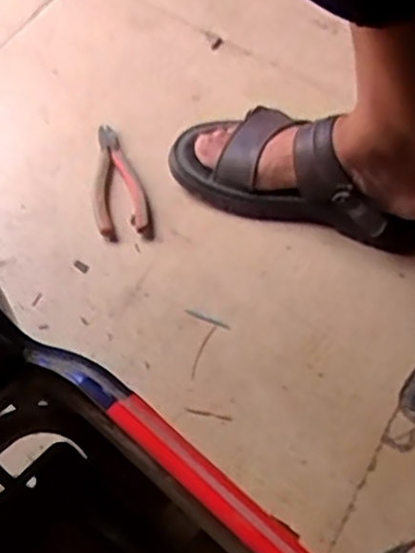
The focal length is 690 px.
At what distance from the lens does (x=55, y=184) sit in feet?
2.454

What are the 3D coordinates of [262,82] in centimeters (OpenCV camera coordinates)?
(6.6, -23.4, 85.9)

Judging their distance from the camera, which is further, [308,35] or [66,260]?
[308,35]

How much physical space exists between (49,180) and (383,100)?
352 mm

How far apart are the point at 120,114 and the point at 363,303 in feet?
1.153

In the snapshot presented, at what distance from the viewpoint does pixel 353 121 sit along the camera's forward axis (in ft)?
2.160

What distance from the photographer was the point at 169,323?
673mm

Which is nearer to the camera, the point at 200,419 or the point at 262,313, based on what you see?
the point at 200,419

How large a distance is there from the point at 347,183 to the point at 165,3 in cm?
40.9

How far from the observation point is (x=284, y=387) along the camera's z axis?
650 mm

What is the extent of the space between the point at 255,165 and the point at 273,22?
0.307m

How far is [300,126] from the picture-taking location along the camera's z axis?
71.1 centimetres

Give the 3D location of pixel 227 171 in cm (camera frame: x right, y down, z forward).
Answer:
(2.0, -10.9, 73.0)

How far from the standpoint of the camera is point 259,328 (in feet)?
2.241

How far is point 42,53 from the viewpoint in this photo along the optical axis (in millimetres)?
859

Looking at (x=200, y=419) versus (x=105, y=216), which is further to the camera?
(x=105, y=216)

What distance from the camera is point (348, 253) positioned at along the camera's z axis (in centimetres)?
74.2

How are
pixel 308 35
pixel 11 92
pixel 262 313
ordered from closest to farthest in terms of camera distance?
pixel 262 313, pixel 11 92, pixel 308 35

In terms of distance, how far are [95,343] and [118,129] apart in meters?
0.269

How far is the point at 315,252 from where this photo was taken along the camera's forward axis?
739 mm

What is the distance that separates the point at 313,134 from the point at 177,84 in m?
0.221

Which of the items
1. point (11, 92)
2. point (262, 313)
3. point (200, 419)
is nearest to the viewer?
point (200, 419)

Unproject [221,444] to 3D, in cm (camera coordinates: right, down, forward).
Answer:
(1.3, 15.2, 61.5)
